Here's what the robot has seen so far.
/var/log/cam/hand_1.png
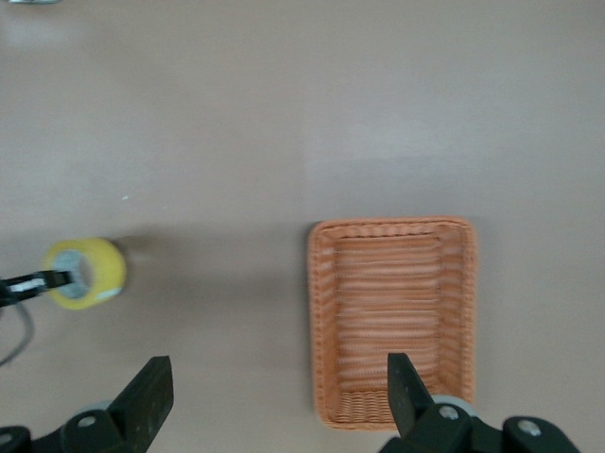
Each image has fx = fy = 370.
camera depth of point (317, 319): 57 cm
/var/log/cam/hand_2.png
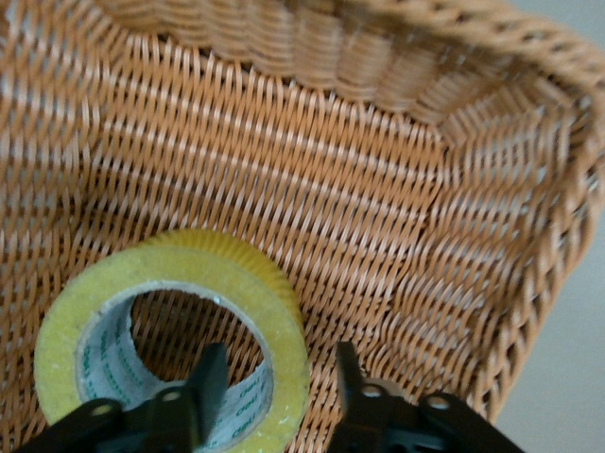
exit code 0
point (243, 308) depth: 15 cm
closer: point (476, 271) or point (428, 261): point (476, 271)
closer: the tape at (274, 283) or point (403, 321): the tape at (274, 283)
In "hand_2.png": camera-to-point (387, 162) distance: 18 cm
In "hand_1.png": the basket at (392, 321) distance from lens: 61 cm
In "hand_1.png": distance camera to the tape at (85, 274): 57 cm
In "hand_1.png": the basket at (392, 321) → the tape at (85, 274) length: 50 cm
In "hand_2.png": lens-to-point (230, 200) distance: 18 cm
